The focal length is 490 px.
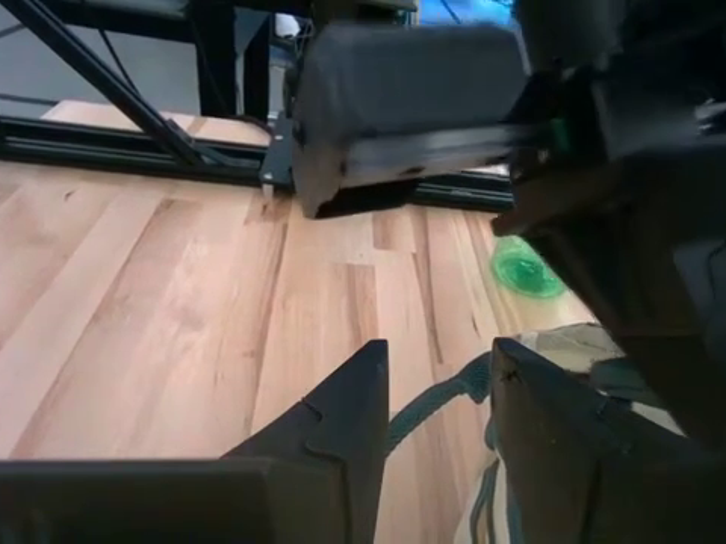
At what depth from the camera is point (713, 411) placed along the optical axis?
108mm

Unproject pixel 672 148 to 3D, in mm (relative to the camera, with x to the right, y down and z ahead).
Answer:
(58, -23, 87)

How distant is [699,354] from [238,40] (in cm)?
105.7

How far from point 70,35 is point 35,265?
0.746 feet

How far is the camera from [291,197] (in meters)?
0.59

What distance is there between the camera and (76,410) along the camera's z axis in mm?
337

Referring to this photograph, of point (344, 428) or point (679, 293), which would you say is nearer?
point (344, 428)

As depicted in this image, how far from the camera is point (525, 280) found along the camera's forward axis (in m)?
0.50

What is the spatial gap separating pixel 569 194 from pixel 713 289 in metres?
0.04

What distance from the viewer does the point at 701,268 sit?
9.8 cm

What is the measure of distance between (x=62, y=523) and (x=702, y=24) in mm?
122

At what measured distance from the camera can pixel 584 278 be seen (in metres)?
0.12

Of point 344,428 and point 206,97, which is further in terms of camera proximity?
point 206,97

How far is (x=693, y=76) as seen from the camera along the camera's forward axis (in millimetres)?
93

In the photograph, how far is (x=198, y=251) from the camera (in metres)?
0.48

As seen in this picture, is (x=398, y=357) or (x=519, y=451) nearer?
(x=519, y=451)

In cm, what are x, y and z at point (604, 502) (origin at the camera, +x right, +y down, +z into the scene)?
(3.0, 2.9, 5.8)

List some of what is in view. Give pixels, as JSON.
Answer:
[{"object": "green bag handle", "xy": [439, 396]}]
